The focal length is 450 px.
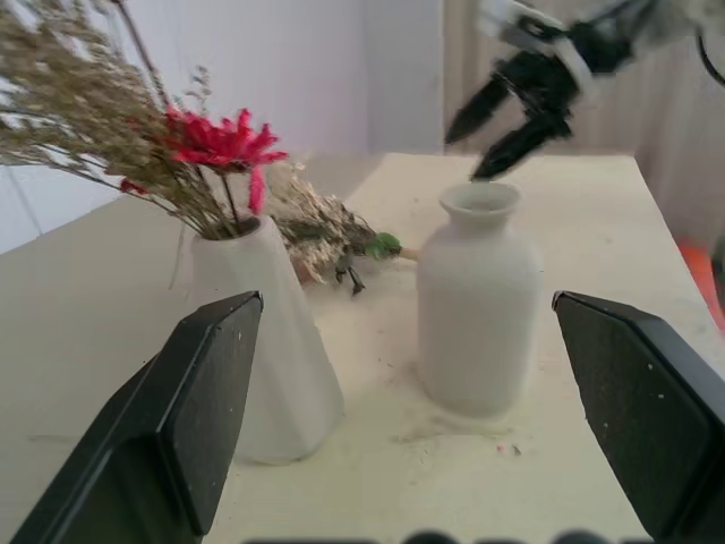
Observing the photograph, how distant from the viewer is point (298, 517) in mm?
246

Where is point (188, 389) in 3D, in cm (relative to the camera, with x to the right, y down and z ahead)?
(-2.5, 1.7, 6.5)

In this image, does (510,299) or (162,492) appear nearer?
(162,492)

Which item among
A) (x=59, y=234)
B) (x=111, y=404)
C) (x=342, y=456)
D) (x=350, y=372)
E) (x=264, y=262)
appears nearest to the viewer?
(x=111, y=404)

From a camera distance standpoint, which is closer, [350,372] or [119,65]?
[119,65]

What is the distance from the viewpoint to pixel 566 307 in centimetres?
9.5

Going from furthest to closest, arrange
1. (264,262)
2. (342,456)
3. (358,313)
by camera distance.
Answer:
(358,313) → (342,456) → (264,262)

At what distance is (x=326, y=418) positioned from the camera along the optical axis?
28.5 centimetres

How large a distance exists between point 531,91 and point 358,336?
9.95 inches

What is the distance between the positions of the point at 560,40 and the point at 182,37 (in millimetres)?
722

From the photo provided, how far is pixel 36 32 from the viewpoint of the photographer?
0.15 meters

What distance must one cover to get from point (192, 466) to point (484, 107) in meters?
0.42

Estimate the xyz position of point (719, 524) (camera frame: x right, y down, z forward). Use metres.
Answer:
(0.048, 0.034, 0.059)

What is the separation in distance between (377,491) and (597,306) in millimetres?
210

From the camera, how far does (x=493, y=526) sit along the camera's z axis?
0.23 metres

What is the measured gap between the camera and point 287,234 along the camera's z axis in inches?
16.69

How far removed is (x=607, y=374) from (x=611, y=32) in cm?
37.2

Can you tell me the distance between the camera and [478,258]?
245 mm

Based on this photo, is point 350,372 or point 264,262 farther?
point 350,372

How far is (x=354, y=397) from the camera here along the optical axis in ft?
1.04

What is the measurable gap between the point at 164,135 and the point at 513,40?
311 mm

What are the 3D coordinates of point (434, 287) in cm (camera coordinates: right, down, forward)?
(4.2, 0.8, 26.1)

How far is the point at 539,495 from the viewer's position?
0.795 feet
